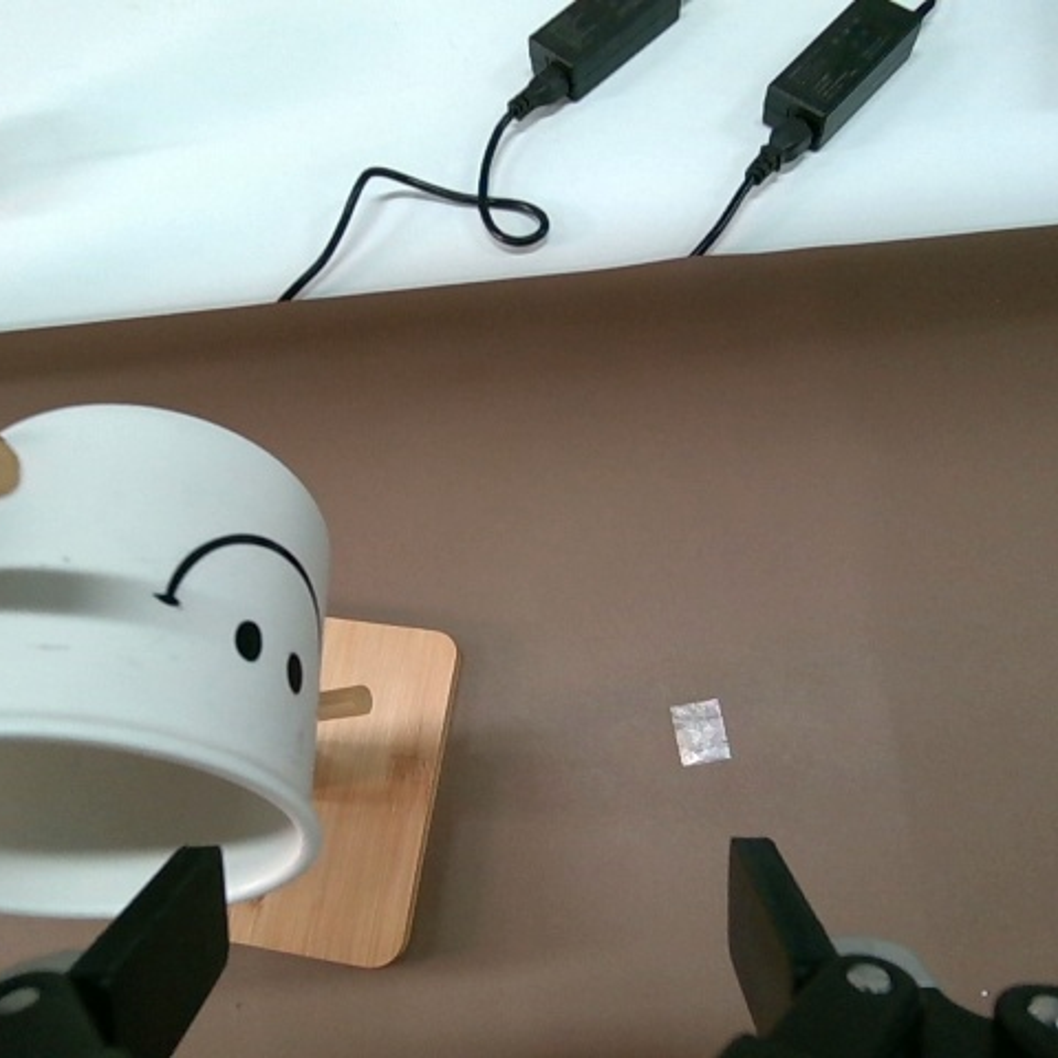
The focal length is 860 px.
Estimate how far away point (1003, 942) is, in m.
0.373
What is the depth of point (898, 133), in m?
0.553
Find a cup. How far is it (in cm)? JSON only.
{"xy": [91, 664], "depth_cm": 14.8}
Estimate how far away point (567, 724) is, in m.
0.429
